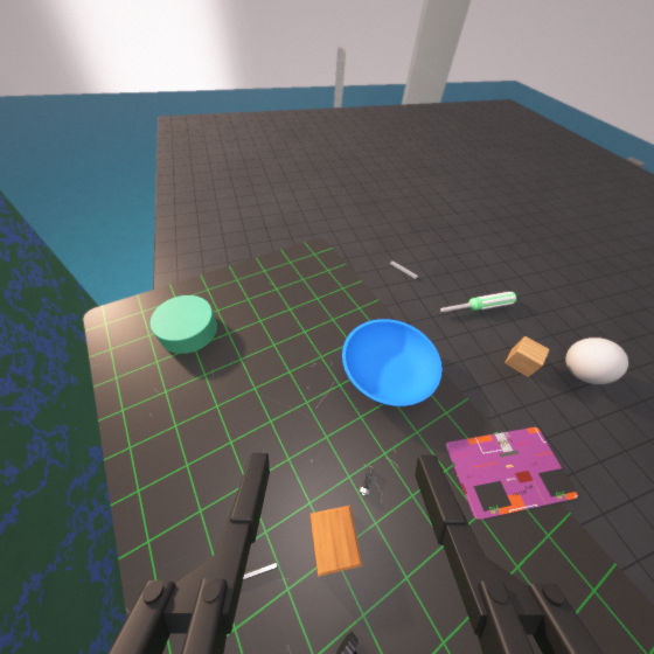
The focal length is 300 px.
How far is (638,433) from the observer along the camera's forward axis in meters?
0.258

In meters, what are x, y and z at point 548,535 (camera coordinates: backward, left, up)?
(-0.209, -0.156, -0.147)

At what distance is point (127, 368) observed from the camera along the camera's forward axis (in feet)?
0.877

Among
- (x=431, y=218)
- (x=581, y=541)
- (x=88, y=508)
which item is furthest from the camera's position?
(x=88, y=508)

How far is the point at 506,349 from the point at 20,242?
957 millimetres

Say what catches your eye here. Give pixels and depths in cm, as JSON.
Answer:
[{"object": "bowl", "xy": [391, 362], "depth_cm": 28.2}, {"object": "cylinder", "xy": [183, 324], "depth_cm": 27.3}, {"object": "block", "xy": [334, 541], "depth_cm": 18.4}, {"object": "bolt", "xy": [367, 481], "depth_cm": 21.7}, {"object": "card", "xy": [508, 472], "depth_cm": 23.2}, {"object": "screwdriver", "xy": [486, 301], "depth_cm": 32.4}]

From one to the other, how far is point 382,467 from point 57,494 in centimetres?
73.6

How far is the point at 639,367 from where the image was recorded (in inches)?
11.82

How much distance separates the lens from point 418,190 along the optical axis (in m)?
0.487

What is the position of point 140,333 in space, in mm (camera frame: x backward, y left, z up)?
(-290, 182, -6)

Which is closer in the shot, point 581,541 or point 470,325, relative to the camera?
point 581,541

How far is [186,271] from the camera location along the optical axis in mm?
346

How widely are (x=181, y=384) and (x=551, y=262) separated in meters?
0.468

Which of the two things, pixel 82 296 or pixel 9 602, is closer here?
pixel 9 602

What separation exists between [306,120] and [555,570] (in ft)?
2.545

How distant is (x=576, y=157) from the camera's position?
1.984 feet

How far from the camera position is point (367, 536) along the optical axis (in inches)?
7.97

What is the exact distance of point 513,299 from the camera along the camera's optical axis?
13.07 inches
